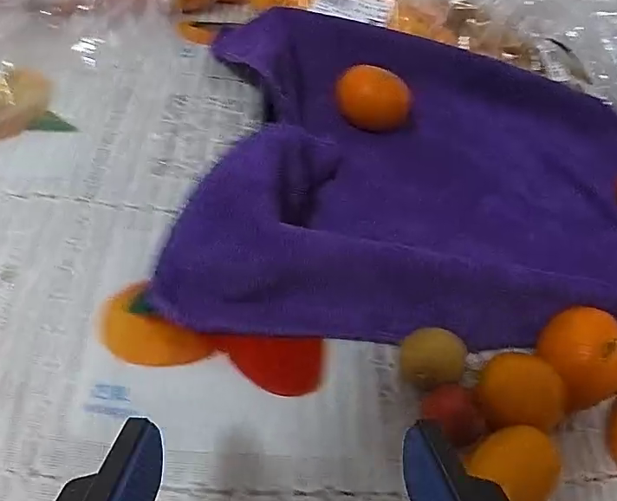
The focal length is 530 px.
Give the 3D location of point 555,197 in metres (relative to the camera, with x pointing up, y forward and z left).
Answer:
(0.035, 0.304, -0.153)

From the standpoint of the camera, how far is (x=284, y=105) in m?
0.252

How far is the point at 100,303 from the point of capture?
0.609 ft

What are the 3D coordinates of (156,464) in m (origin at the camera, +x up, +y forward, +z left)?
(-0.045, 0.104, 0.032)

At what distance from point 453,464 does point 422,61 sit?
30.1 cm

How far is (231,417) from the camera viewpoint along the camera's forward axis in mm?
169

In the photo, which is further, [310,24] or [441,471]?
[310,24]

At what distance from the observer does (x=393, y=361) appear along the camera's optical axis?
20.2 cm

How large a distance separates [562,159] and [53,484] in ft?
1.140

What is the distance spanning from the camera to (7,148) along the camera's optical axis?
0.230m

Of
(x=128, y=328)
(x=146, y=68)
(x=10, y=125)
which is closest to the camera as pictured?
(x=128, y=328)

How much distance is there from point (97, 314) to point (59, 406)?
0.039 metres

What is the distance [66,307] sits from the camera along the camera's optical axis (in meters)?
0.181

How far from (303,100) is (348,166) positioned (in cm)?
5.7

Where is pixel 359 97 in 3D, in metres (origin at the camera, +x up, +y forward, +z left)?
(0.083, 0.281, -0.028)

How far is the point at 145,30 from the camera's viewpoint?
32.4cm

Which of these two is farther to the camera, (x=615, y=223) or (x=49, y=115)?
(x=615, y=223)

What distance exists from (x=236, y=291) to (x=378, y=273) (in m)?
0.051

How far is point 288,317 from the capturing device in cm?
19.5

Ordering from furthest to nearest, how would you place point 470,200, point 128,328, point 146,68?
point 146,68
point 470,200
point 128,328

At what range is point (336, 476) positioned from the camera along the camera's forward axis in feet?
0.538

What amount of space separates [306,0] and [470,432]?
0.334m

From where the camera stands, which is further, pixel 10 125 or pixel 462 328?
pixel 10 125
